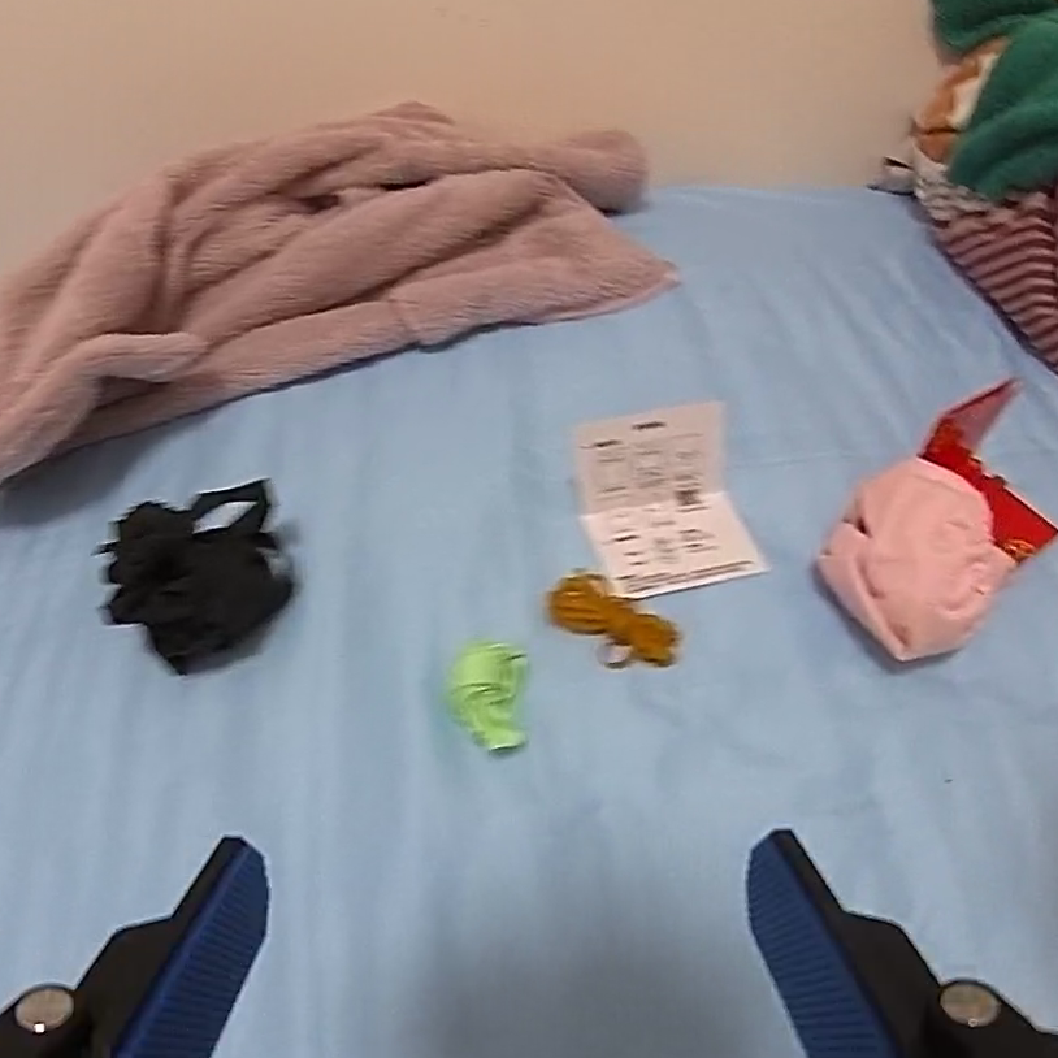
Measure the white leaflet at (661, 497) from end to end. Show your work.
Actual size ≈ 10.0 cm
Edges: (641, 414), (684, 589)
Size in pixels = √((684 − 641)² + (589 − 414)²) = 180 px
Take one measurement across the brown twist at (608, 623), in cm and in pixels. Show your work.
Actual size ≈ 7.1 cm
Edges: (553, 588), (672, 663)
Size in pixels = √((672 − 553)² + (663 − 588)²) = 141 px
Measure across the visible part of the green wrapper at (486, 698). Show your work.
Actual size ≈ 5.0 cm
Edges: (485, 746), (488, 641)
Size in pixels = √((488 − 485)² + (746 − 641)²) = 105 px
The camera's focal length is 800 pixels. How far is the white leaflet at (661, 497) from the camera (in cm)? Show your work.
Distance from the camera = focal length × actual size ÷ size in pixels = 800 × 10.0 ÷ 180 = 44.4 cm
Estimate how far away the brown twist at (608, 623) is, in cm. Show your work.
Distance from the camera = focal length × actual size ÷ size in pixels = 800 × 7.1 ÷ 141 = 40.3 cm
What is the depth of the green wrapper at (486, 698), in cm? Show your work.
Distance from the camera = focal length × actual size ÷ size in pixels = 800 × 5.0 ÷ 105 = 38.1 cm
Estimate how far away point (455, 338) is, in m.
0.58
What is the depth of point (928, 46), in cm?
57.2
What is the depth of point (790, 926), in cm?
9.9
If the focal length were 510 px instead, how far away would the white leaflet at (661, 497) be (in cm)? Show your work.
Distance from the camera = focal length × actual size ÷ size in pixels = 510 × 10.0 ÷ 180 = 28.3 cm
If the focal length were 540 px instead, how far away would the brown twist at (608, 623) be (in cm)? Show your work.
Distance from the camera = focal length × actual size ÷ size in pixels = 540 × 7.1 ÷ 141 = 27.2 cm
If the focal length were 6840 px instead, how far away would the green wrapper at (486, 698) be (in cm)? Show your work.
Distance from the camera = focal length × actual size ÷ size in pixels = 6840 × 5.0 ÷ 105 = 325.7 cm
